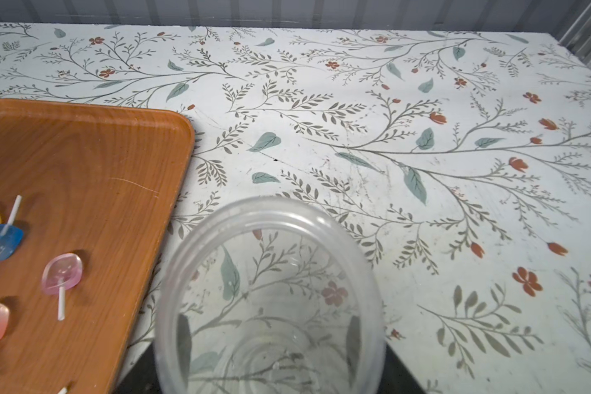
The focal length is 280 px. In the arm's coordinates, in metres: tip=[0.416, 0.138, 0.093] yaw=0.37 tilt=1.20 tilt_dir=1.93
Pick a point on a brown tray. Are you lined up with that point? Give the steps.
Brown tray: pixel (95, 163)
Spot straight below the gripper: (271, 374)
Error right in the picture ~ -0.146 m
Error up in the picture ~ 0.133 m
Picture right, in the arm's axes = (cos(yaw), sin(yaw)) = (cos(0.37), sin(0.37)) = (0.932, 0.362)
Picture up, in the arm's axes = (-sin(yaw), cos(yaw)) = (-0.362, 0.932)
Move = error right * picture right + error up * picture up = -0.146 * (0.932, 0.362) + 0.133 * (-0.362, 0.932) = (-0.184, 0.071) m
Goal = tip + move = (0.416, 0.138) + (-0.184, 0.071) = (0.232, 0.209) m
Distance to move = sqrt((-0.184)**2 + 0.071**2) = 0.197 m
Lined up (within 0.02 m)? 0.197 >= 0.02, so no
